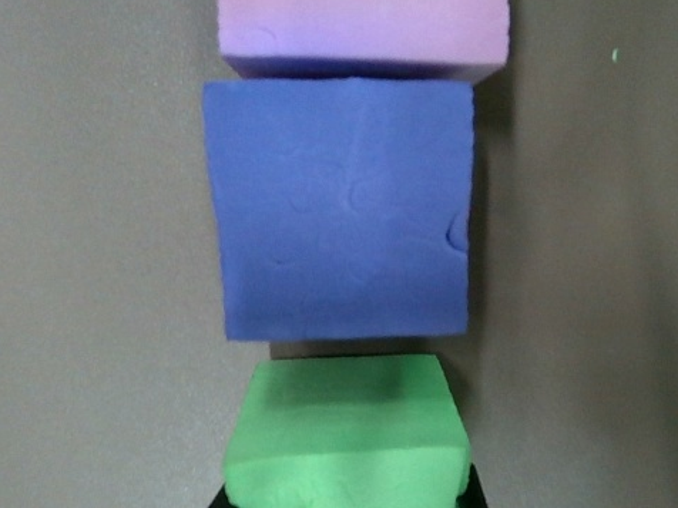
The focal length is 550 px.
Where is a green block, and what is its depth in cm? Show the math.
Pixel: (346, 461)
Endpoints: (228, 494), (457, 494)
Apparent size = 457 - 228 = 229 px
Actual size ≈ 5.4 cm
Depth = focal length * actual size / apparent size = 550 * 5.4 / 229 = 13.0 cm
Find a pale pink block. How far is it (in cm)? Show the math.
Pixel: (302, 13)
Endpoints: (218, 16), (507, 16)
Apparent size = 507 - 218 = 289 px
Actual size ≈ 6.1 cm
Depth = focal length * actual size / apparent size = 550 * 6.1 / 289 = 11.6 cm
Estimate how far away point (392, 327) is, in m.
0.130
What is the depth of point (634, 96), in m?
0.180
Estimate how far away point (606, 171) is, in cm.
18.4
